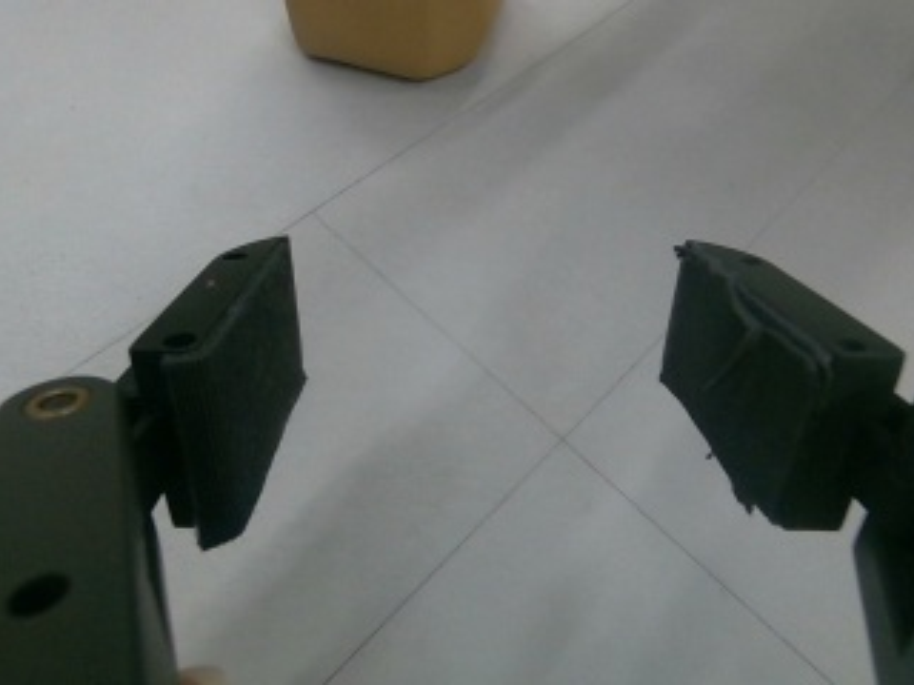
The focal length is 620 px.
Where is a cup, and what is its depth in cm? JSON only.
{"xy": [398, 32], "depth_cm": 18.2}
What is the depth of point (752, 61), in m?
0.214
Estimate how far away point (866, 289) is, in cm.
17.0
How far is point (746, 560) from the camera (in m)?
0.133
